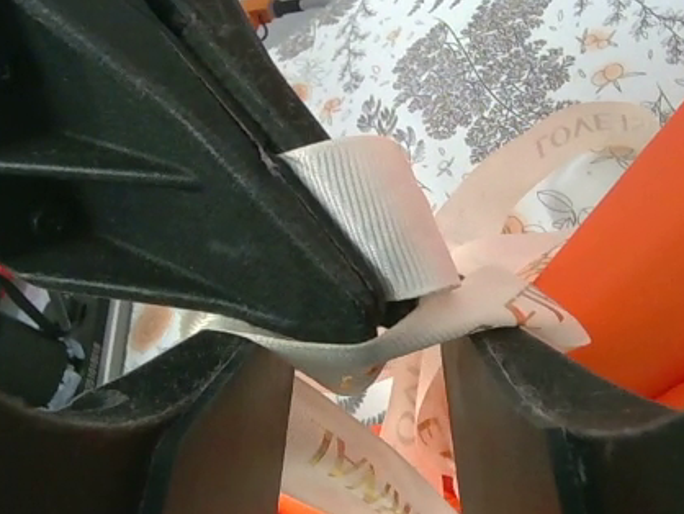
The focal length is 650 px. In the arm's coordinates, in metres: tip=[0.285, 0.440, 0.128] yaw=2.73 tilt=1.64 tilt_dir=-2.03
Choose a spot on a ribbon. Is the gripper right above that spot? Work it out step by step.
Ribbon: pixel (357, 198)
Going straight down, the gripper lands at: (367, 286)
Offset right in the image ≈ 0.029 m
Offset up in the image ≈ -0.027 m (measured in the arm's xy plane; from this camera angle, the point appears above the landing spot)
Image right, in the arm's axes = (cos(yaw), sin(yaw)) = (cos(2.73), sin(2.73)) = (-0.916, 0.400)
Image up, in the arm's axes = (-sin(yaw), cos(yaw)) = (-0.400, -0.916)
Move = offset right × image right + offset up × image up = 0.029 × (-0.916, 0.400) + (-0.027) × (-0.400, -0.916) = (-0.016, 0.036) m
Target = tip + move = (0.285, 0.440) + (-0.016, 0.036) = (0.269, 0.476) m
Length of the move = √((-0.016)² + 0.036²) = 0.039 m
Lined up (within 0.02 m)? 0.039 ≥ 0.02, so no
